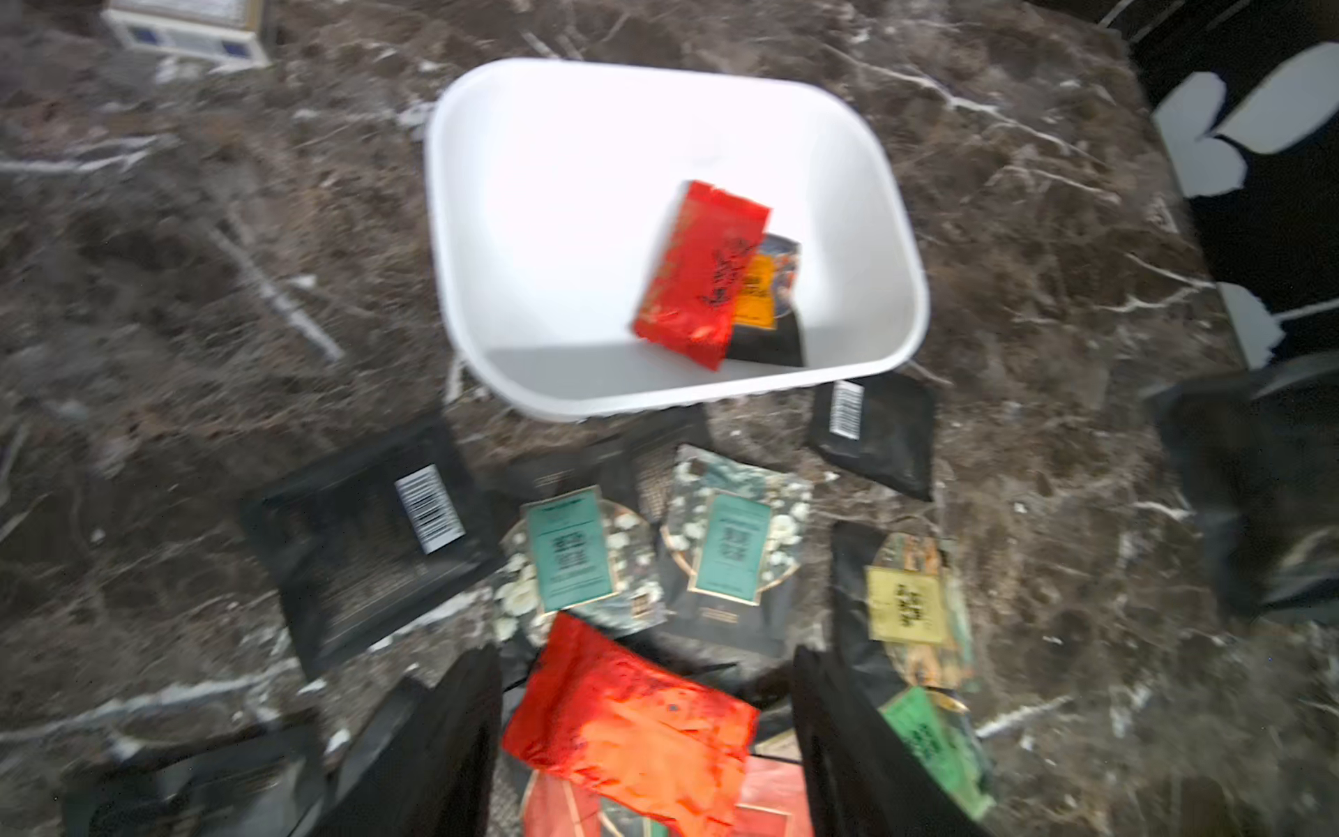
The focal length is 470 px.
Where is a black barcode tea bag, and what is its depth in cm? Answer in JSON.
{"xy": [369, 533], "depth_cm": 20.9}
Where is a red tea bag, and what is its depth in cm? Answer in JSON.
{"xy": [685, 318], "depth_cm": 26.1}
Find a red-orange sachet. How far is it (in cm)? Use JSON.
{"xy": [644, 736], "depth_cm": 20.2}
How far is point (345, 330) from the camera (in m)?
0.23
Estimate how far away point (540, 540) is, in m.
0.23
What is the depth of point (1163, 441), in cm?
37.6
